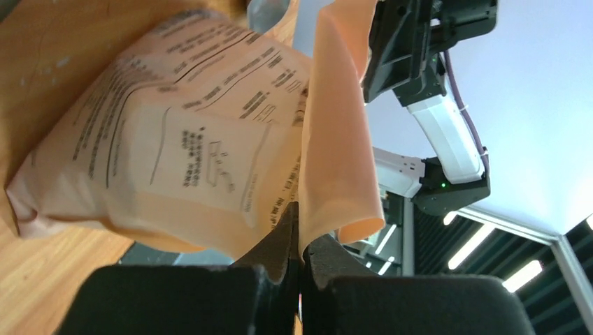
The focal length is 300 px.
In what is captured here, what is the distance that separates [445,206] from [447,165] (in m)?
0.085

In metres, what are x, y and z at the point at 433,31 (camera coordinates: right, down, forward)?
(0.154, -0.163, 0.352)

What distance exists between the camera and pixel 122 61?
19.4cm

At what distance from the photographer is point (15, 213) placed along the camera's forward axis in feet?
0.618

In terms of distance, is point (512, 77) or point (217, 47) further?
point (512, 77)

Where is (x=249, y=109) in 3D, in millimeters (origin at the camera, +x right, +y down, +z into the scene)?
(-31, -36, 178)

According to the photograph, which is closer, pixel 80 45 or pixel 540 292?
pixel 80 45

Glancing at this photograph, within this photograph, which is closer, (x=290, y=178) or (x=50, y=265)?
(x=290, y=178)

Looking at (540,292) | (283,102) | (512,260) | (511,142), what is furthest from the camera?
(512,260)

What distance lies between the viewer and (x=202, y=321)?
31 millimetres

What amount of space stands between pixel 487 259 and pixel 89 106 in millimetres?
3419

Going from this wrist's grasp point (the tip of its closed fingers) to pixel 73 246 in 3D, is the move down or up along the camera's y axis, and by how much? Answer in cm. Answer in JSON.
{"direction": "down", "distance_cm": 4.5}

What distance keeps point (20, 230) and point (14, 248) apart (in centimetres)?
1.6

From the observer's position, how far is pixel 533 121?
0.731 metres

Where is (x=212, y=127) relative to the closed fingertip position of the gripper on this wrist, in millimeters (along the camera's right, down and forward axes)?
(-48, -41, 17)

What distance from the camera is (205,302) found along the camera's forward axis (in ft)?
0.104

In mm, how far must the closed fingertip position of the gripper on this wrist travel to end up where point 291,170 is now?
19

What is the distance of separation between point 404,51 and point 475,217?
82.7cm

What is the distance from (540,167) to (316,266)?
37.98 inches

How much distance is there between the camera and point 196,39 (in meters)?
0.221

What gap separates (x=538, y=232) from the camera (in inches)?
36.56

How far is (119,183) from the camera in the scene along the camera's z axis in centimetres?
16.8

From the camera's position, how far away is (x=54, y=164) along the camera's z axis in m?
0.175

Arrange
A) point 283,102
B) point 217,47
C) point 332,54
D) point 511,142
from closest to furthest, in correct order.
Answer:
1. point 332,54
2. point 283,102
3. point 217,47
4. point 511,142

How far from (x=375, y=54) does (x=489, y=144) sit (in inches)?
27.54

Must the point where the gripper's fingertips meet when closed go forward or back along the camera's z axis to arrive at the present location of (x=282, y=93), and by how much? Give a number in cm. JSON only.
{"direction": "forward", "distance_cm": 4.3}

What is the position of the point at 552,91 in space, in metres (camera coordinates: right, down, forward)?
(0.569, -0.181, 0.680)
